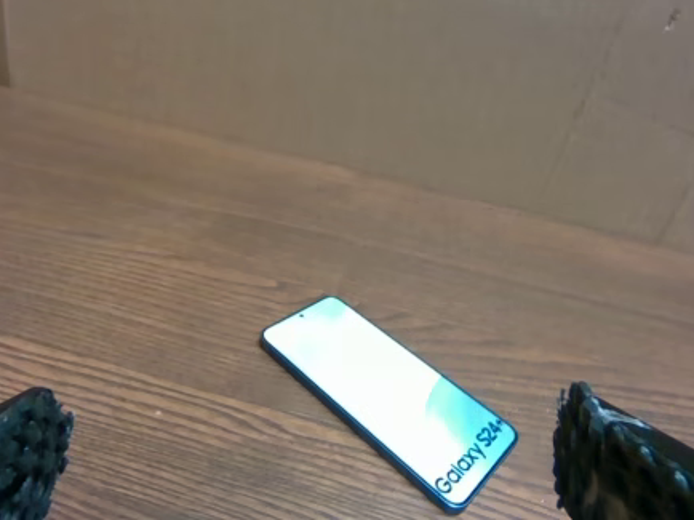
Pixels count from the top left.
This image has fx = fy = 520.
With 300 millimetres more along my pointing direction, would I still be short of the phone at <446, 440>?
no
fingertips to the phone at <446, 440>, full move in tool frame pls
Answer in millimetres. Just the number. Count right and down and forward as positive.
[73, 163, 141]
